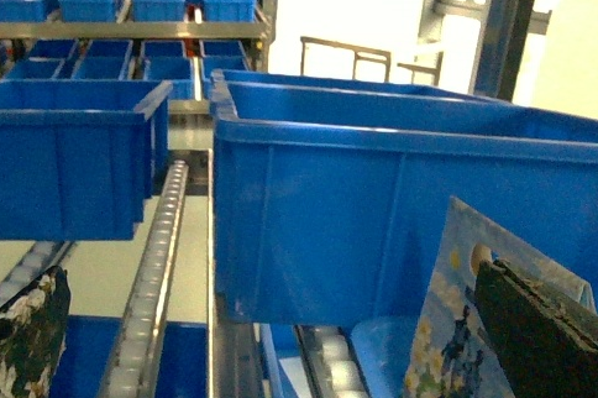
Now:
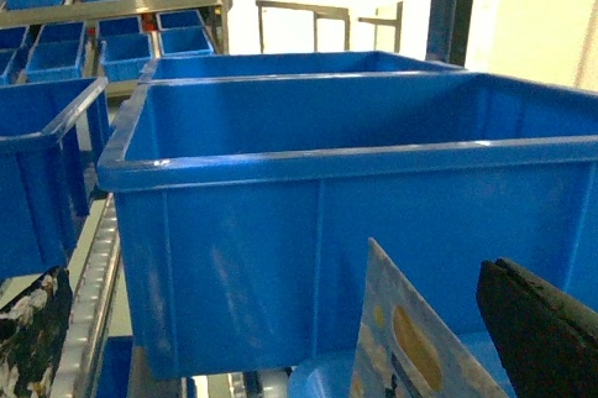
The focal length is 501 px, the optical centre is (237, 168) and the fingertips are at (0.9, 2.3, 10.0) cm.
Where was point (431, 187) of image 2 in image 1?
[495, 174]
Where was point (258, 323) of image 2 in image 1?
[330, 283]
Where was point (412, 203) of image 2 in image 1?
[478, 186]
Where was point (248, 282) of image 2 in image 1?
[328, 241]
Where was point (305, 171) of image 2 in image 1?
[392, 144]
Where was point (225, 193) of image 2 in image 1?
[321, 155]
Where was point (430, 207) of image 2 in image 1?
[493, 192]
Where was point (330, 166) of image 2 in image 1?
[414, 141]
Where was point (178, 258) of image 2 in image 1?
[272, 210]
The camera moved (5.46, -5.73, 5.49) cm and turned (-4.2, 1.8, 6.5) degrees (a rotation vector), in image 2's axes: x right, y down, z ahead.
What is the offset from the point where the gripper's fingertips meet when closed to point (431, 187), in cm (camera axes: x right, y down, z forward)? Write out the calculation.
Match in image 1: (495, 174)
Lens distortion: small
Corrected for the turn = (495, 174) rotated by (4.2, -1.8, -6.5) degrees = (473, 109)
Disparity in y = 109 − 187 = -78 px
Pixels from centre = 109 − 168 = -59 px
Depth = (focal length × move down − pixels from centre × move ahead) ÷ disparity = (501 × (-5.73) − (-59) × 5.49) ÷ (-78) = (-2870.73 − (-323.91)) ÷ (-78) = -2546.82 ÷ (-78) = 32.7 cm
Right of the camera = (x − centre x) × depth ÷ focal length = (431 − 237) × 32.7 ÷ 501 = 12.7 cm
Down from the camera = (y − centre y) × depth ÷ focal length = (187 − 168) × 32.7 ÷ 501 = 1.2 cm
From the fingertips = (right, down, depth) − fingertips = (12.7, 1.2, 32.7) − (0.9, 2.3, 10.0) = (11.8, -1.1, 22.7) cm
Is that point where the fingertips would close? no
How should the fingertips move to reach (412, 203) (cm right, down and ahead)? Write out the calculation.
Match in image 1: (478, 186)
Lens distortion: small
Corrected for the turn = (478, 186) rotated by (4.2, -1.8, -6.5) degrees = (458, 123)
Disparity in y = 123 − 203 = -80 px
Pixels from centre = 123 − 168 = -45 px
Depth = (focal length × move down − pixels from centre × move ahead) ÷ disparity = (501 × (-5.73) − (-45) × 5.49) ÷ (-80) = (-2870.73 − (-247.05)) ÷ (-80) = -2623.68 ÷ (-80) = 32.8 cm
Right of the camera = (x − centre x) × depth ÷ focal length = (412 − 237) × 32.8 ÷ 501 = 11.5 cm
Down from the camera = (y − centre y) × depth ÷ focal length = (203 − 168) × 32.8 ÷ 501 = 2.3 cm
From the fingertips = (right, down, depth) − fingertips = (11.5, 2.3, 32.8) − (0.9, 2.3, 10.0) = (10.6, 0.0, 22.8) cm
Is that point where the fingertips would close? no
